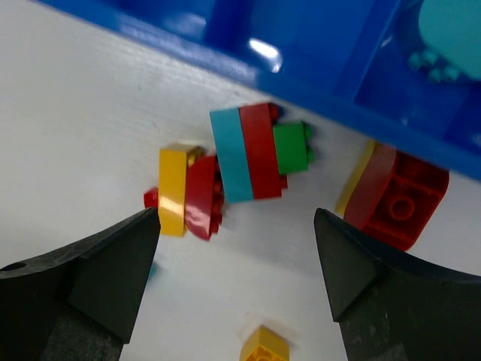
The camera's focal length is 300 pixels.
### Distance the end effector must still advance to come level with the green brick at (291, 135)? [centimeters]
6.0

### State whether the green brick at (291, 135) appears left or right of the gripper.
right

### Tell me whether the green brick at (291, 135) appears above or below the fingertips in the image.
above

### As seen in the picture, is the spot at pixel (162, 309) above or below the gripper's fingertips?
below

